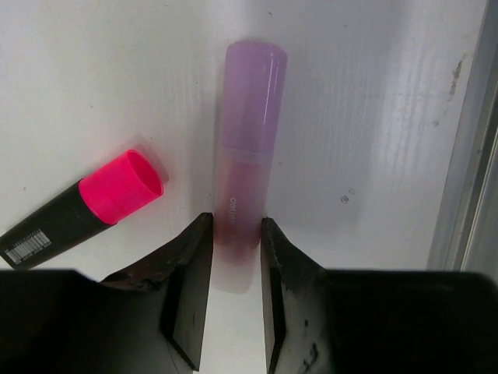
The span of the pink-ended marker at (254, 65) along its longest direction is 101 millimetres.
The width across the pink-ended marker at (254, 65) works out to 24 millimetres.
